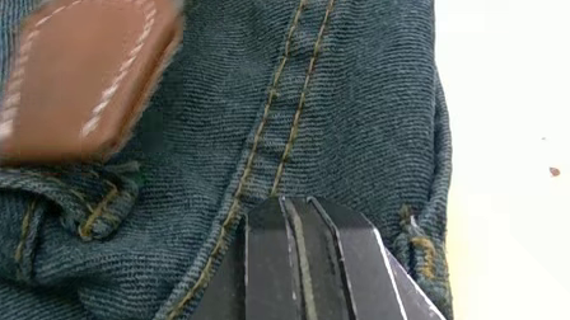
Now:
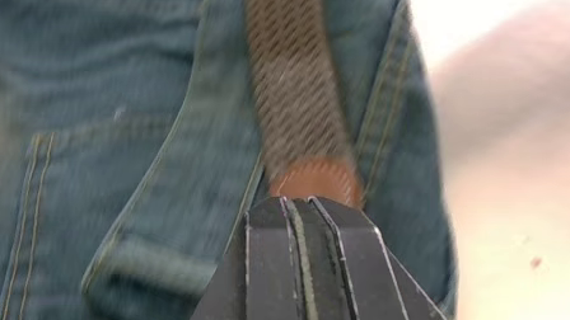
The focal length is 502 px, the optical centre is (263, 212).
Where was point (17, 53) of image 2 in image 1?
out of view
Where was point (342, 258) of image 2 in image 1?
on the gripper
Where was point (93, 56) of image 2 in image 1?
out of view
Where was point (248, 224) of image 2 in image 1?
on the gripper
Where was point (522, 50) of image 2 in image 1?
out of view
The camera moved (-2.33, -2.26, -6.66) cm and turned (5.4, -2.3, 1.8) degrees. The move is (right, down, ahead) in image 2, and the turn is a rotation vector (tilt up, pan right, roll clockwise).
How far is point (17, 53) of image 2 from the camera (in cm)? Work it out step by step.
Same point in image 1: out of view, so can't triangulate
Depth by eye: about 26.4 cm
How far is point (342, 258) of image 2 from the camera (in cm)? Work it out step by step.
Same point in image 1: it moves with the camera, so can't triangulate
Depth by eye: about 6.9 cm
